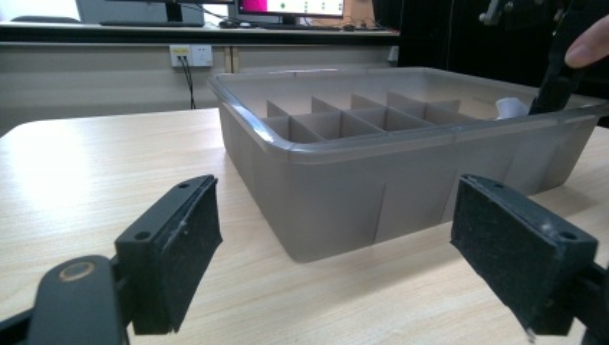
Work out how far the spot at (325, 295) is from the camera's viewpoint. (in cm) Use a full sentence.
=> In this image, the depth of the spot at (325, 295) is roughly 17.2cm.
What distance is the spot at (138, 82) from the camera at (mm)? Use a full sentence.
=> Along the camera's viewing axis, the spot at (138, 82) is 1294mm out.
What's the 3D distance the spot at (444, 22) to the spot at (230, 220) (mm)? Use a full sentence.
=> The spot at (444, 22) and the spot at (230, 220) are 1426mm apart.
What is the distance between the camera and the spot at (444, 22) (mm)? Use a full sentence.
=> The camera is separated from the spot at (444, 22) by 1311mm.
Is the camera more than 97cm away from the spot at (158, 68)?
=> Yep.
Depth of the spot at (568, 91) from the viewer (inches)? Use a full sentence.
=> In this image, the depth of the spot at (568, 91) is roughly 9.2in.
